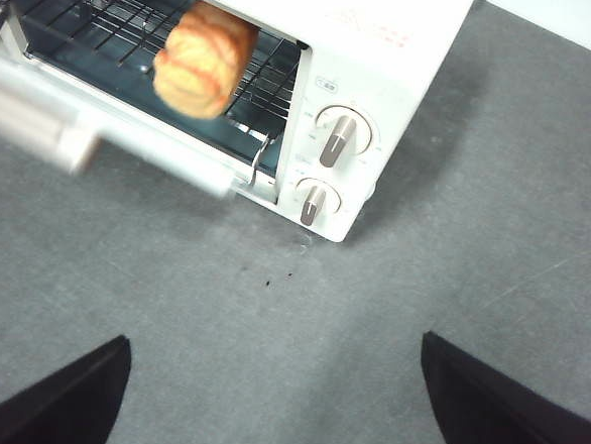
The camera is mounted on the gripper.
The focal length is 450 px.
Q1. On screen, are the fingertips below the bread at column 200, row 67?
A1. Yes.

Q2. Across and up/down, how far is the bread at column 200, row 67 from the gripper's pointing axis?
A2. Move the gripper 52 mm left and 69 mm up.

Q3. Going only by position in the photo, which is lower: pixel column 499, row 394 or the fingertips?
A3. Pixel column 499, row 394 is lower in the photo.

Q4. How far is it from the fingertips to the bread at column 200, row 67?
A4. Around 241 mm to the bread at column 200, row 67.

